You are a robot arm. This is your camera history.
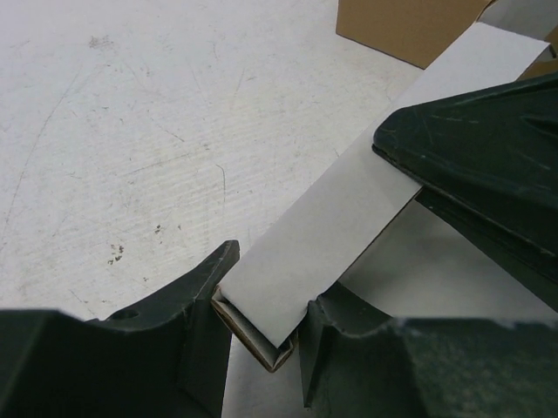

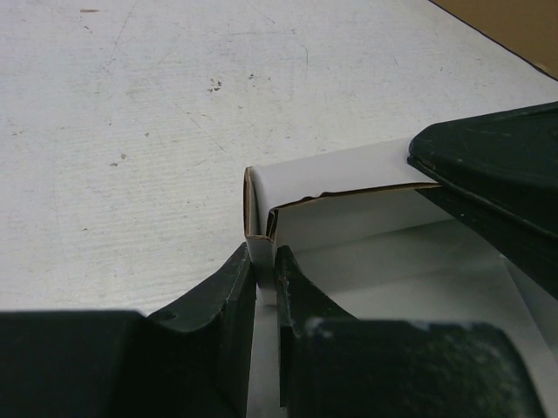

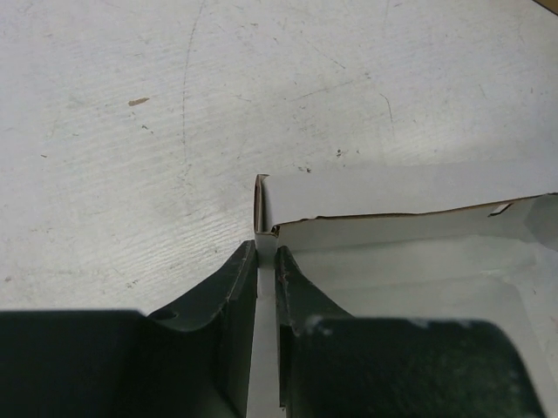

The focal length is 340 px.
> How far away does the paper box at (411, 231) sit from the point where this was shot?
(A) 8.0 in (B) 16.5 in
(A) 8.0 in
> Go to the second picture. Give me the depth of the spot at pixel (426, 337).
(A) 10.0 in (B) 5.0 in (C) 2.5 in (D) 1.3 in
(D) 1.3 in
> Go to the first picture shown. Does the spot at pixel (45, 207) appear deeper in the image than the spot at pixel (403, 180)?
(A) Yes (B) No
(A) Yes
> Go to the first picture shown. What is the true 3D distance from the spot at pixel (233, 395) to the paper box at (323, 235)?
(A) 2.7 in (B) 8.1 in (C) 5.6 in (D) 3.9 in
(D) 3.9 in
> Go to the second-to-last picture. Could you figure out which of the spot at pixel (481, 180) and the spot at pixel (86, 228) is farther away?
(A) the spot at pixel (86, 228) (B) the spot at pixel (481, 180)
(A) the spot at pixel (86, 228)
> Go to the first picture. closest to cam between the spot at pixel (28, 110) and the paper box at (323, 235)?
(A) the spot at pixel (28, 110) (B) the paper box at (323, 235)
(B) the paper box at (323, 235)
